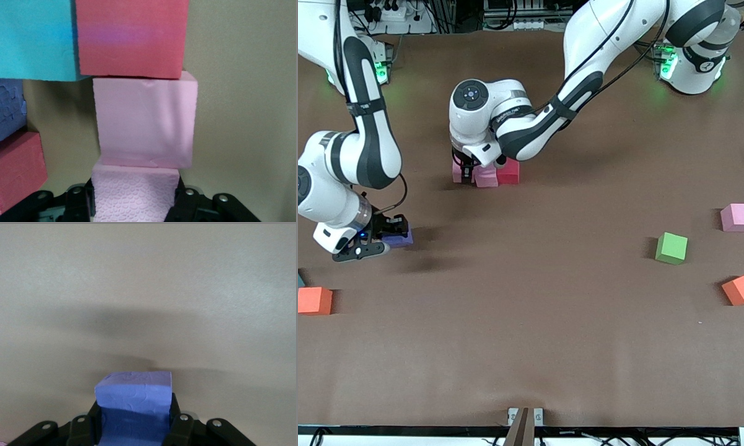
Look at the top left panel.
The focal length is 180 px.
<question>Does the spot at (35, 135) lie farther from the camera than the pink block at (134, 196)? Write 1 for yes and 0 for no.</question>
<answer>1</answer>
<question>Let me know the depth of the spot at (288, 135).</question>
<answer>16.8 centimeters</answer>
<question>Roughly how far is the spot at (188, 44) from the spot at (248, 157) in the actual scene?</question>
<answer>12.5 centimeters</answer>
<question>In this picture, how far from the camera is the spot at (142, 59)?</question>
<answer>9.9 centimeters</answer>
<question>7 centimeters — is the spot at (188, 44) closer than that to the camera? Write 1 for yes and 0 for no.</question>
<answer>0</answer>
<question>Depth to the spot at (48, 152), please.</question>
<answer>19.3 centimeters</answer>
